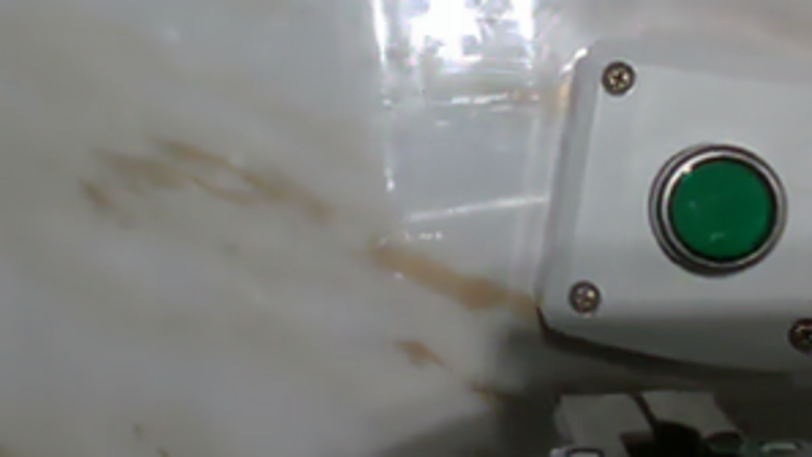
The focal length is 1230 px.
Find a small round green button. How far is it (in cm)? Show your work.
Pixel: (720, 197)
Edges: (684, 173), (759, 248)
Size in pixels = sqrt((759 - 684)^2 + (248 - 173)^2) = 106 px
Physical size ≈ 2.4 cm
Distance from the camera = focal length * physical size / size in pixels = 1230 * 2.4 / 106 = 27.8 cm
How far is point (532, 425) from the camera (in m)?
0.367
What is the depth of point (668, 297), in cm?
28.9
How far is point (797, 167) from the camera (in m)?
0.286
